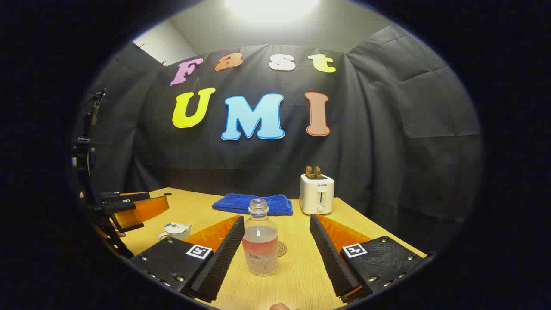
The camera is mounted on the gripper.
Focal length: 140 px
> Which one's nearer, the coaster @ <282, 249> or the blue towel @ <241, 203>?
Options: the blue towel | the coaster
the coaster
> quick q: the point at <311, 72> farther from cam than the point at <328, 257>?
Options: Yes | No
Yes
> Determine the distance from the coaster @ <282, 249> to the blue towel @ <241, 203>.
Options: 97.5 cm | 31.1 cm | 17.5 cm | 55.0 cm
31.1 cm
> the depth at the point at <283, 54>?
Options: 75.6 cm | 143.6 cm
75.6 cm
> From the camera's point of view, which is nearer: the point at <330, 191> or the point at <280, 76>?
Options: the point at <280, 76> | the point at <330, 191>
the point at <330, 191>
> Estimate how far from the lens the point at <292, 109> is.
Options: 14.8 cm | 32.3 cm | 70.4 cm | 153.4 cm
70.4 cm
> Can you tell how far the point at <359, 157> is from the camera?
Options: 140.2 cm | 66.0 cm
66.0 cm
